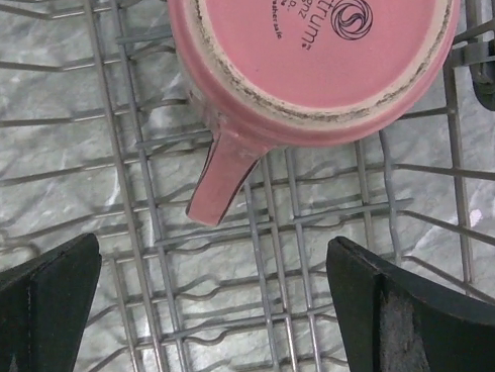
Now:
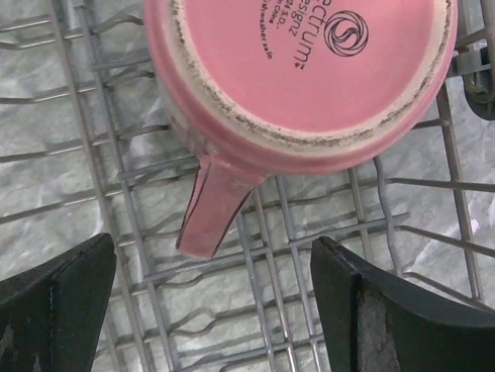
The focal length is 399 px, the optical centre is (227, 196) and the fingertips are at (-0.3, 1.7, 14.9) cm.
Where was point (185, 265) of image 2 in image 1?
[194, 233]
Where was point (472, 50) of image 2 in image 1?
[480, 41]
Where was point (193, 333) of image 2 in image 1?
[198, 297]
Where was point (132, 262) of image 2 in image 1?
[145, 227]
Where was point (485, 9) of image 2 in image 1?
out of view
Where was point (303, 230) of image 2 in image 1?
[309, 209]
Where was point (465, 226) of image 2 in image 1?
[462, 213]
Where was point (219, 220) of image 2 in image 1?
[227, 187]
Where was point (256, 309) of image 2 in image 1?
[258, 280]
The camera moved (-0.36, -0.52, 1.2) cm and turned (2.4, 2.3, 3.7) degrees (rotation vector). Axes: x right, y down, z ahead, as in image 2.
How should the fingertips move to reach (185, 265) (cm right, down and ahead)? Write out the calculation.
Match in image 1: (194, 233)
Lens distortion: small
Corrected for the turn = (194, 233) rotated by (-2.4, -2.3, -3.7) degrees = (181, 253)
Shift in y = 253 - 265 = -12 px
Pixels from centre = 253 - 196 = 57 px
Depth = (focal length * move down - pixels from centre * move ahead) / shift = (399 * (-0.52) - 57 * 1.2) / (-12) = (-207.48 - 68.4) / (-12) = -275.88 / (-12) = 23.0 cm
Right of the camera = (x - centre x) * depth / focal length = (185 - 227) * 23.0 / 399 = -2.4 cm
Down from the camera = (y - centre y) * depth / focal length = (265 - 196) * 23.0 / 399 = 4.0 cm
Offset = (right, down, depth) - fingertips = (-2.4, 4.0, 23.0) - (-0.3, 1.7, 14.9) = (-2.1, 2.3, 8.1) cm
Between the fingers? no
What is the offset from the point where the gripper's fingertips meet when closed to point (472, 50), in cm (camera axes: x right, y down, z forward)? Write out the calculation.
Match in image 1: (480, 41)
Lens distortion: small
Corrected for the turn = (480, 41) rotated by (-2.4, -2.3, -3.7) degrees = (445, 49)
Shift in x = 445 - 472 = -27 px
Pixels from centre = 445 - 227 = 218 px
Depth = (focal length * move right - pixels from centre * move ahead) / shift = (399 * (-0.36) - 218 * 1.2) / (-27) = (-143.64 - 261.6) / (-27) = -405.24 / (-27) = 15.0 cm
Right of the camera = (x - centre x) * depth / focal length = (472 - 227) * 15.0 / 399 = 9.2 cm
Down from the camera = (y - centre y) * depth / focal length = (50 - 196) * 15.0 / 399 = -5.5 cm
Offset = (right, down, depth) - fingertips = (9.2, -5.5, 15.0) - (-0.3, 1.7, 14.9) = (9.5, -7.2, 0.1) cm
Between the fingers? no
